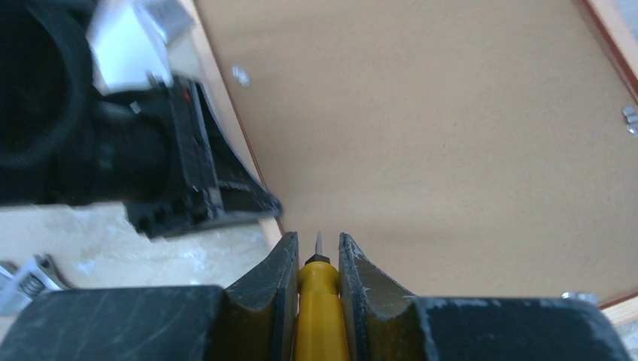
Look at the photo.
Prompt: Estimate the distance from the camera to the surface at 514,61.
Response: ~276 mm

Prompt: Which is further off, the surface at 25,125 or the surface at 212,249?
Response: the surface at 212,249

Prompt: Compare the depth of the surface at 535,181 and the surface at 70,287; which is closer to the camera?
Response: the surface at 535,181

Prompt: Distance of the surface at 457,206 from the lens?
Response: ~267 mm

Prompt: What distance is there between the surface at 427,93 and the surface at 514,61?
Response: ~78 mm

Prompt: depth from camera for the surface at 427,93
Response: ~280 mm

